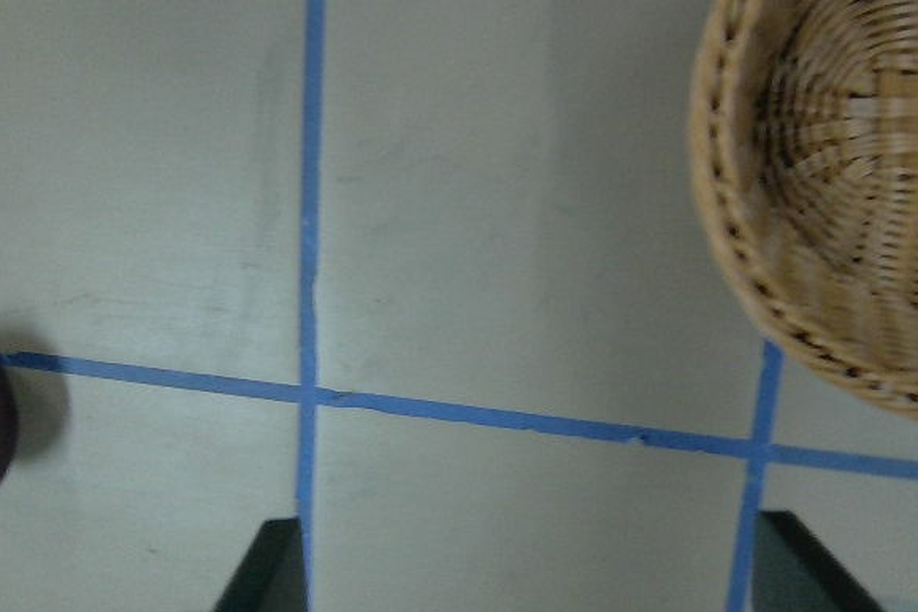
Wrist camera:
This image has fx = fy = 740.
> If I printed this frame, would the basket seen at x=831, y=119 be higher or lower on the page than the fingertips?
The basket seen at x=831, y=119 is higher in the frame.
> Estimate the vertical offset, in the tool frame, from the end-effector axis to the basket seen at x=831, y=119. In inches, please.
Go 4.1 in up.
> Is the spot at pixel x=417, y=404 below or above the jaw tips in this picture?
In the picture, the spot at pixel x=417, y=404 is above the jaw tips.
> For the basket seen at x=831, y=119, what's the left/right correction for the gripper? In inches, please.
Just about 5.9 in right.
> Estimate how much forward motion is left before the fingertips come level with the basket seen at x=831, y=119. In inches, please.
7.2 in along the approach axis.
